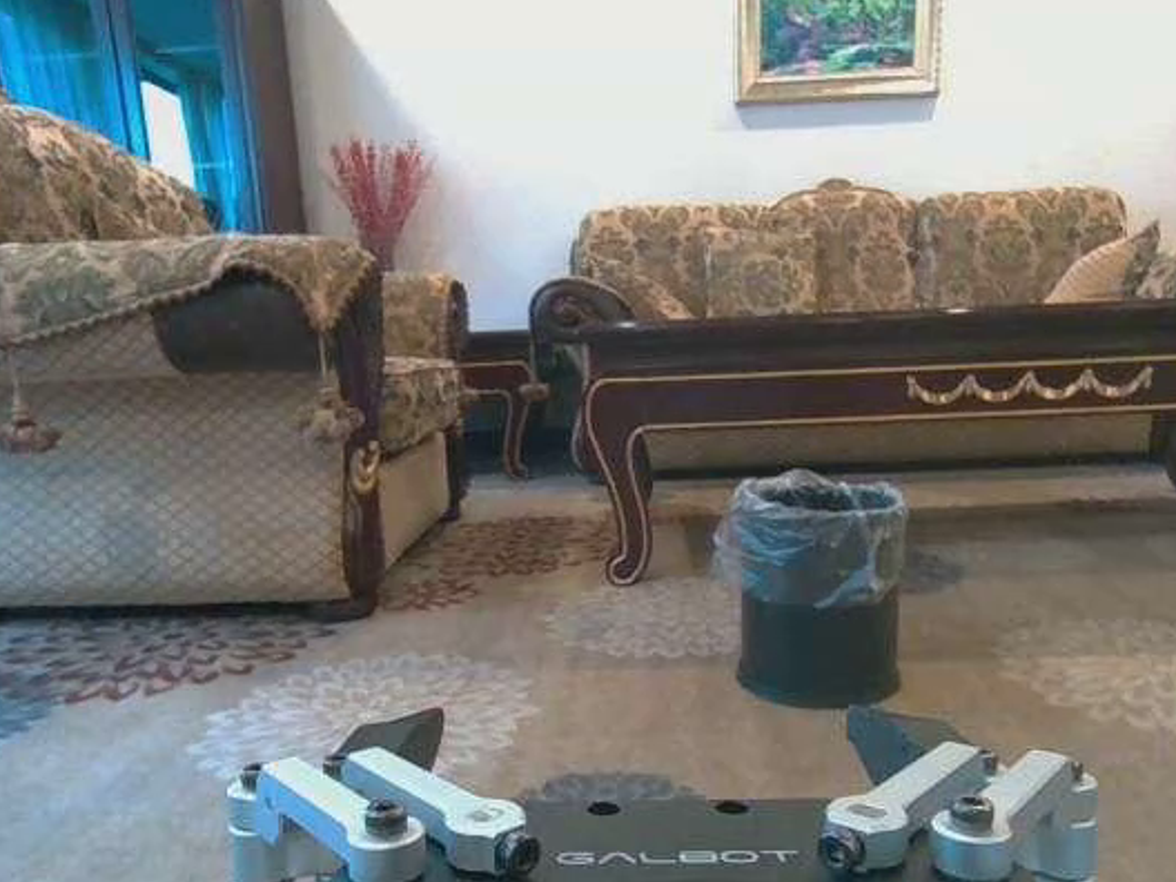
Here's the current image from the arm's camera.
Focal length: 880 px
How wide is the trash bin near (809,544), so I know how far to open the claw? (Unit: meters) 0.207 meters
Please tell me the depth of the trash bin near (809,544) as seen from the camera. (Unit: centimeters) 111.2 centimeters
